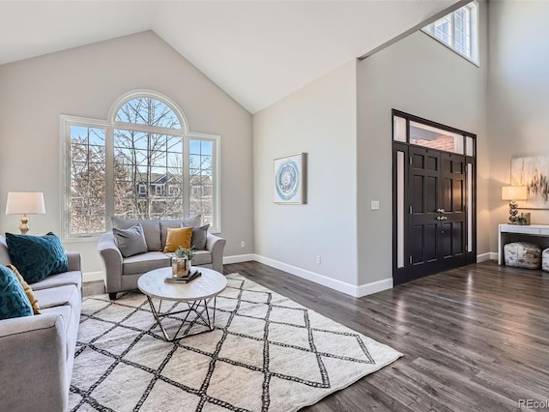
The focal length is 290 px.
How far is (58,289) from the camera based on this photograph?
2.28m

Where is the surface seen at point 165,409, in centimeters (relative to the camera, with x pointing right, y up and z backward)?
(-62, -115, -162)

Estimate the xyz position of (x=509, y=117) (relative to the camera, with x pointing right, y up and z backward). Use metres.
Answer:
(4.63, 1.74, -5.70)

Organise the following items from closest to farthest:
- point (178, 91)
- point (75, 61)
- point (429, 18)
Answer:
point (429, 18)
point (75, 61)
point (178, 91)

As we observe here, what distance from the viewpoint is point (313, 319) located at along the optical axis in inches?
113

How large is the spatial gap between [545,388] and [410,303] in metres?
1.53

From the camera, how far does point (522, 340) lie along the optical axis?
2.46 meters

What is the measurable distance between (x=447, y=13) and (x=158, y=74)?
420 cm

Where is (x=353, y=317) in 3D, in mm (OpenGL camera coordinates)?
(805, -1142, -2952)

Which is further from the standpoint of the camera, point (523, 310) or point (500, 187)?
point (500, 187)

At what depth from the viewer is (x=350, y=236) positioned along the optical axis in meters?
3.68

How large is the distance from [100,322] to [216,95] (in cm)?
418

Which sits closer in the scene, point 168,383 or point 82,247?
point 168,383

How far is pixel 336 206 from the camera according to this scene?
12.8 ft

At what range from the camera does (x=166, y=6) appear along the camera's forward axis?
4050 mm

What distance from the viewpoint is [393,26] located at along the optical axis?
302 centimetres

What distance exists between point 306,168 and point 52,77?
3.88 metres

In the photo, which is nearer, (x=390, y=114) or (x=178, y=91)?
(x=390, y=114)

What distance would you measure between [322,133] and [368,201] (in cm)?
117

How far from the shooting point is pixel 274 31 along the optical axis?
3.74 meters

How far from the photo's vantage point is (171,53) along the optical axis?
4.96 meters

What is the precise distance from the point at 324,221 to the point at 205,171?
8.20 feet

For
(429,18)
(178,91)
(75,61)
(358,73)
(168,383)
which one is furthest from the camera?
(178,91)
